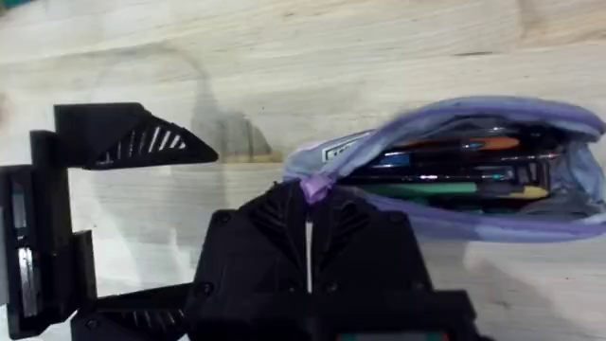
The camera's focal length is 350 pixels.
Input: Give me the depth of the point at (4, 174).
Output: The camera is 19.6 centimetres from the point at (4, 174).
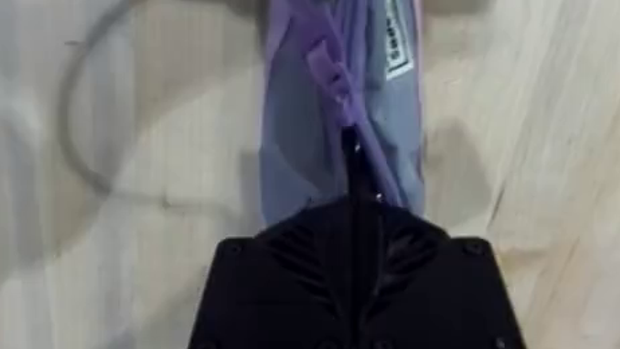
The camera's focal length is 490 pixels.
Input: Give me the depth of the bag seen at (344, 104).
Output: The camera is 20.0 centimetres from the bag seen at (344, 104).
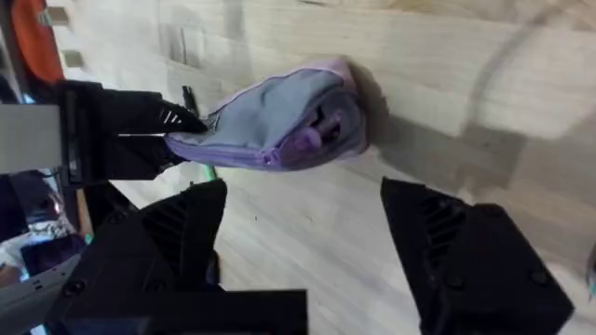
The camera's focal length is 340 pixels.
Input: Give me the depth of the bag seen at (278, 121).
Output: The camera is 24.7 centimetres from the bag seen at (278, 121).
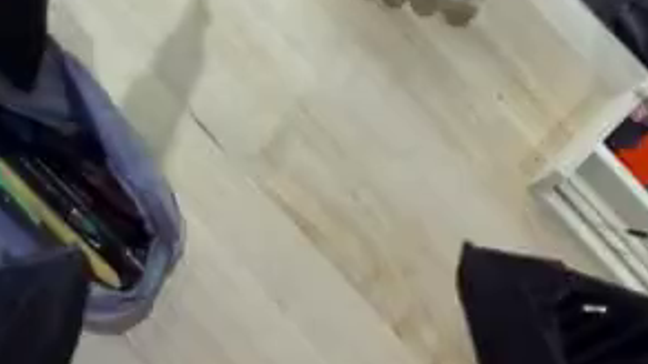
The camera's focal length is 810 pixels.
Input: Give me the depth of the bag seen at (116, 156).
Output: The camera is 46.8 centimetres from the bag seen at (116, 156).
